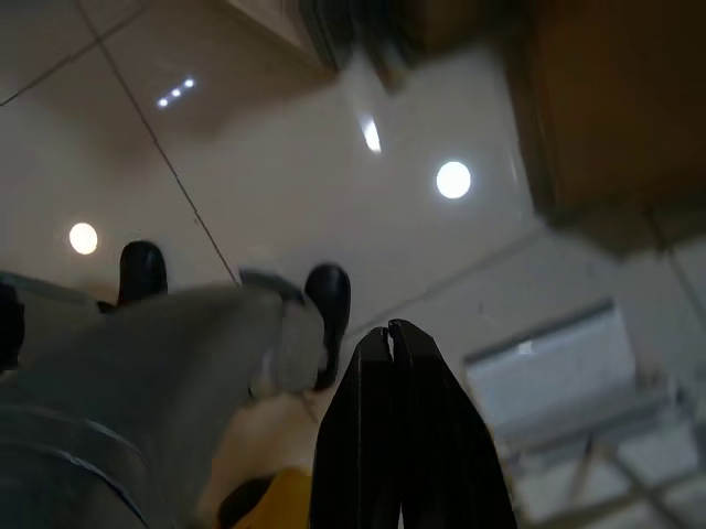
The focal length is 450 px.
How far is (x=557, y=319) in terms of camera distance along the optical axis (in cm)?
64.4

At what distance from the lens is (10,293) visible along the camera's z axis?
0.38m

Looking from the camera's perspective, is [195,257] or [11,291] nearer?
[11,291]

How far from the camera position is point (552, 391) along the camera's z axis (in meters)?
0.64

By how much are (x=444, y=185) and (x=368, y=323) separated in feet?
0.76

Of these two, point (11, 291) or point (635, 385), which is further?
point (635, 385)

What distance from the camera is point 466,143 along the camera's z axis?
2.110ft

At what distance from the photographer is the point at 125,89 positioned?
2.225 feet

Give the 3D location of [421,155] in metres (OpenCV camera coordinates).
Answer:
(0.099, -0.150, 0.648)

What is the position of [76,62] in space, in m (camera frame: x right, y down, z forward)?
(-0.423, -0.302, 0.681)

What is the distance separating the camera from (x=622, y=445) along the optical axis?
55.6cm

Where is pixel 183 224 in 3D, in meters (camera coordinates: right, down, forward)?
(-0.261, -0.054, 0.686)

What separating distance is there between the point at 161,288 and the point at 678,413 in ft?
2.40

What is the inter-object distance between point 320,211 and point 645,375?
521mm

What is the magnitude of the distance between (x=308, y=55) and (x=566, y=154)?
344 millimetres

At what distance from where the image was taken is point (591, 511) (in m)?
0.57

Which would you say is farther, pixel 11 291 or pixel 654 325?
pixel 654 325

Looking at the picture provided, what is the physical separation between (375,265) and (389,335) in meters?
0.57

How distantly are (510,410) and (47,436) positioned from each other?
0.62m

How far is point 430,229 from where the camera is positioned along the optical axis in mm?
656

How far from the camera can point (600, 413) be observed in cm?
57.2
